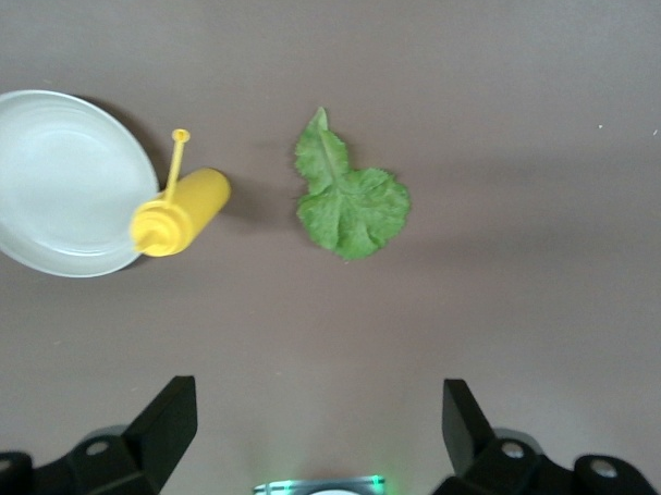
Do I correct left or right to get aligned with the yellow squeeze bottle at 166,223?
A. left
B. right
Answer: A.
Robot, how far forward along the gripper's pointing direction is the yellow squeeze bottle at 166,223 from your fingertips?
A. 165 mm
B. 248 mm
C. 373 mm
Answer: A.
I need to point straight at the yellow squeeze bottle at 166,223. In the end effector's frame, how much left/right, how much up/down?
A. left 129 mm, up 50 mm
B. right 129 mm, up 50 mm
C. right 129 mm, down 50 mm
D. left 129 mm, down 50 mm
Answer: A.
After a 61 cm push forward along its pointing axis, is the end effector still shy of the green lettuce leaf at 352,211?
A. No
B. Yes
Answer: A.
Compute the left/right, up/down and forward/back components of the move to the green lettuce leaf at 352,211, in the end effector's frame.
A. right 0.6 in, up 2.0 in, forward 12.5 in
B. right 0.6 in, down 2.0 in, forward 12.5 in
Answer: A.
